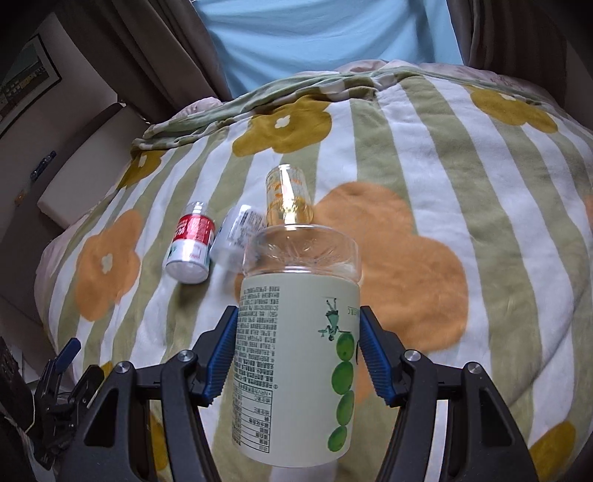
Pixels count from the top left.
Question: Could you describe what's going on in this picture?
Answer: A gripper with blue-tipped fingers is over a bed, with a bottle with a pale label between its fingers. Behind it, a few more containers, including a red and white one, lie on a striped cover with big orange and yellow flowers. Dark curtains and a light blue cloth are at the back.

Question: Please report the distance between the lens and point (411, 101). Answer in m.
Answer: 0.354 meters

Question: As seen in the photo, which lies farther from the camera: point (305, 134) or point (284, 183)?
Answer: Point (305, 134)

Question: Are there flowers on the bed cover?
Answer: Yes, large ones

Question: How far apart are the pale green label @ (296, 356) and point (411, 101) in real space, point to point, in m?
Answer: 0.510 meters

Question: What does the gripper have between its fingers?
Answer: A bottle with a pale label

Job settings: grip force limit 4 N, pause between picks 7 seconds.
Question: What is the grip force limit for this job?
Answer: The grip force limit is 4 N.

